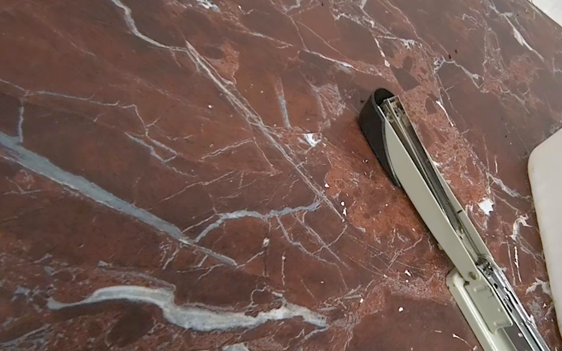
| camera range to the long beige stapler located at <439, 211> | 24.6 cm. |
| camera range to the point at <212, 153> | 23.5 cm. |
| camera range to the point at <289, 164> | 25.1 cm. |
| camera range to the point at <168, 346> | 18.4 cm. |
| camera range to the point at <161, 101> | 23.7 cm. |
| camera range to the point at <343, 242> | 24.0 cm. |
